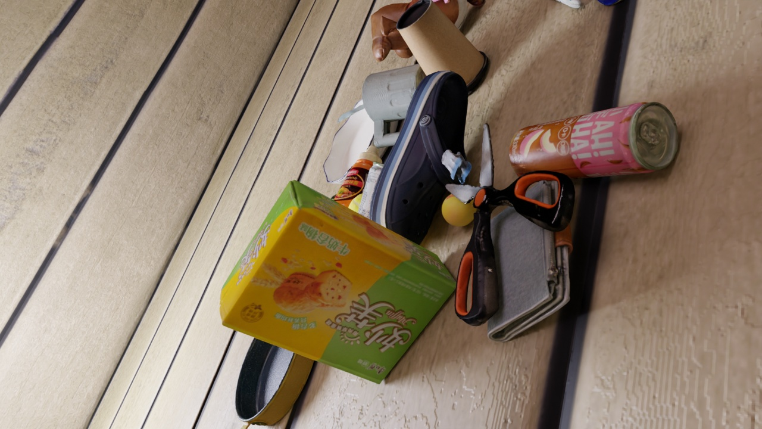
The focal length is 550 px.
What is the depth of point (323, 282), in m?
0.566
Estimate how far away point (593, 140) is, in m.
0.467
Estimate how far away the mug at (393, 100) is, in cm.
86.9
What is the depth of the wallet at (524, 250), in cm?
50.3
